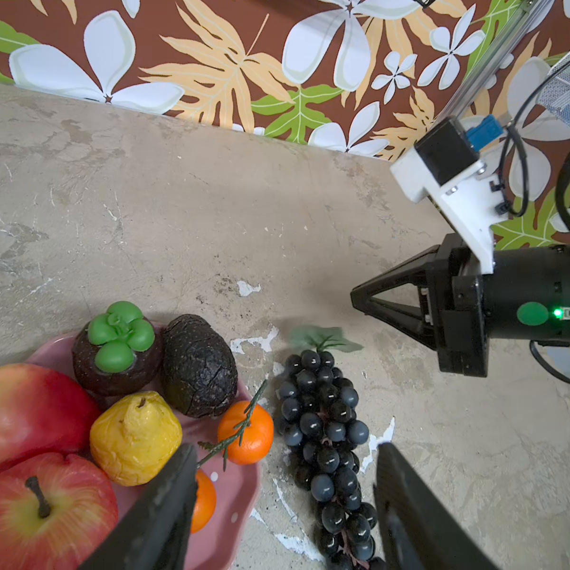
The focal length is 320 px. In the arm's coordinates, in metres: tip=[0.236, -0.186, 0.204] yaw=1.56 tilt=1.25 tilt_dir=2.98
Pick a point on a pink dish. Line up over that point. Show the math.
Pink dish: at (214, 543)
Going straight down, the gripper lands at: (174, 540)
Offset right in the image ≈ 0.026 m
Offset up in the image ≈ -0.002 m
Image right, in the arm's axes = (cos(yaw), sin(yaw)) = (cos(1.56), sin(1.56)) = (0.011, 1.000)
Image up, in the arm's axes = (-sin(yaw), cos(yaw)) = (-1.000, 0.011)
Move = offset right * image right + offset up * image up = 0.026 * (0.011, 1.000) + (-0.002) * (-1.000, 0.011) = (0.002, 0.026) m
Goal = tip + move = (0.236, -0.186) + (0.002, 0.026) = (0.238, -0.160) m
Distance to move = sqrt(0.002^2 + 0.026^2) = 0.026 m
Lined up to begin with (within 0.02 m)? 0.026 >= 0.02, so no
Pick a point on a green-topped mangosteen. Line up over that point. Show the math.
Green-topped mangosteen: at (116, 347)
Going straight down, the gripper lands at: (174, 540)
Offset right in the image ≈ -0.071 m
Offset up in the image ≈ 0.089 m
Image right, in the arm's axes = (cos(yaw), sin(yaw)) = (cos(1.56), sin(1.56)) = (0.011, 1.000)
Image up, in the arm's axes = (-sin(yaw), cos(yaw)) = (-1.000, 0.011)
Move = offset right * image right + offset up * image up = -0.071 * (0.011, 1.000) + 0.089 * (-1.000, 0.011) = (-0.090, -0.070) m
Goal = tip + move = (0.236, -0.186) + (-0.090, -0.070) = (0.146, -0.256) m
Distance to move = sqrt((-0.090)^2 + (-0.070)^2) = 0.114 m
Lined up to begin with (within 0.02 m)? 0.114 >= 0.02, so no
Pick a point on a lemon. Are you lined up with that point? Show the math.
Lemon: at (135, 434)
Going straight down, the gripper lands at: (174, 540)
Offset right in the image ≈ -0.043 m
Offset up in the image ≈ 0.043 m
Image right, in the arm's axes = (cos(yaw), sin(yaw)) = (cos(1.56), sin(1.56)) = (0.011, 1.000)
Image up, in the arm's axes = (-sin(yaw), cos(yaw)) = (-1.000, 0.011)
Move = offset right * image right + offset up * image up = -0.043 * (0.011, 1.000) + 0.043 * (-1.000, 0.011) = (-0.043, -0.043) m
Goal = tip + move = (0.236, -0.186) + (-0.043, -0.043) = (0.193, -0.229) m
Distance to move = sqrt((-0.043)^2 + (-0.043)^2) = 0.061 m
Lined up (within 0.02 m)? 0.061 >= 0.02, so no
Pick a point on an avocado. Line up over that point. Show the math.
Avocado: at (198, 361)
Going straight down, the gripper lands at: (174, 540)
Offset right in the image ≈ -0.015 m (measured parallel to the ground, though from here the point appears right of the landing spot)
Offset up in the image ≈ 0.093 m
Image right, in the arm's axes = (cos(yaw), sin(yaw)) = (cos(1.56), sin(1.56)) = (0.011, 1.000)
Image up, in the arm's axes = (-sin(yaw), cos(yaw)) = (-1.000, 0.011)
Move = offset right * image right + offset up * image up = -0.015 * (0.011, 1.000) + 0.093 * (-1.000, 0.011) = (-0.093, -0.014) m
Goal = tip + move = (0.236, -0.186) + (-0.093, -0.014) = (0.143, -0.200) m
Distance to move = sqrt((-0.093)^2 + (-0.014)^2) = 0.094 m
Lined up to begin with (within 0.02 m)? 0.094 >= 0.02, so no
